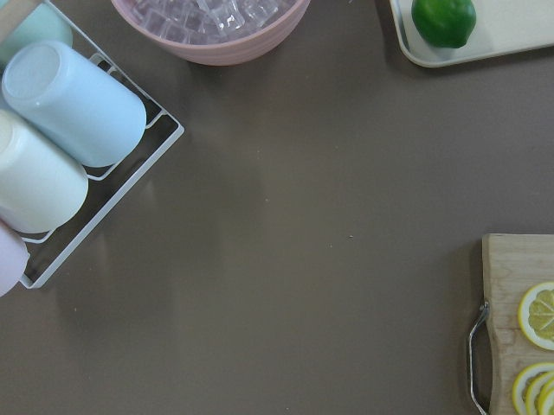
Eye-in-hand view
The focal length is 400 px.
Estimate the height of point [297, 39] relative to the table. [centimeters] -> 0.0 centimetres
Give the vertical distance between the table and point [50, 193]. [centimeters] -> 11.9 centimetres
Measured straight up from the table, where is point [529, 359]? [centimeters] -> 1.8 centimetres
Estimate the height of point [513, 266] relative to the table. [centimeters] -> 1.7 centimetres
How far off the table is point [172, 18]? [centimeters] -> 6.5 centimetres
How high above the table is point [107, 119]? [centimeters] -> 12.6 centimetres
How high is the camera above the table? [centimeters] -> 40.1 centimetres
